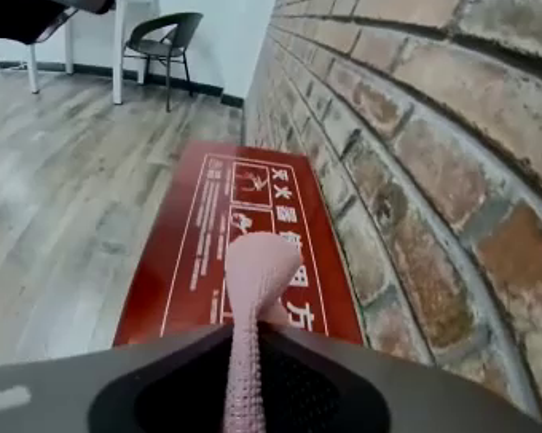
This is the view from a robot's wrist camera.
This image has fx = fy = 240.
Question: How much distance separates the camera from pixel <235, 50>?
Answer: 165.9 centimeters.

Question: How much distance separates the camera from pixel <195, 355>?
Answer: 7.6 centimeters.

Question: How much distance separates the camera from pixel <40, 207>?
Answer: 68.9 centimeters.

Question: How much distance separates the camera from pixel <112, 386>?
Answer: 4.9 centimeters.

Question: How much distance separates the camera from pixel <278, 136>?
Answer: 66.7 centimeters.

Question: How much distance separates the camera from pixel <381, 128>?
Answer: 24.0 centimeters.

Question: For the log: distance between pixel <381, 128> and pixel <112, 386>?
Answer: 28.7 centimeters.

